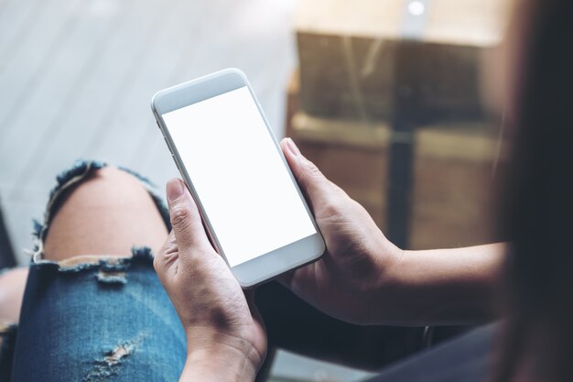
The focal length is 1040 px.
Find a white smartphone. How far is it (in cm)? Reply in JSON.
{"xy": [237, 177], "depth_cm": 64.8}
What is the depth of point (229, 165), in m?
0.65
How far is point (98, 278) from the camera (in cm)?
67.4
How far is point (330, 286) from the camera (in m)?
0.65
